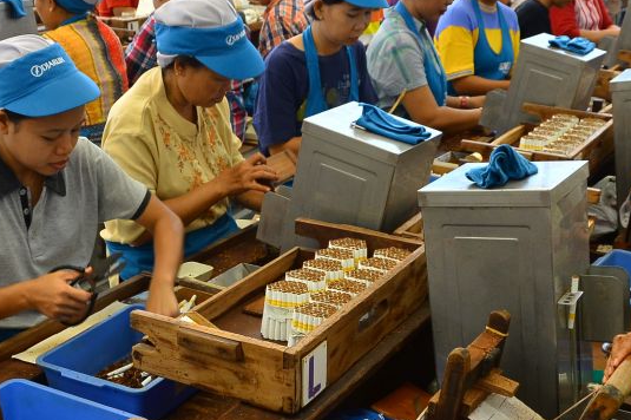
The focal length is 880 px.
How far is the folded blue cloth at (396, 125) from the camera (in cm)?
289.3
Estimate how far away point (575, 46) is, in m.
4.637
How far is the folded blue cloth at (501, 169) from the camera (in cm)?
230.1
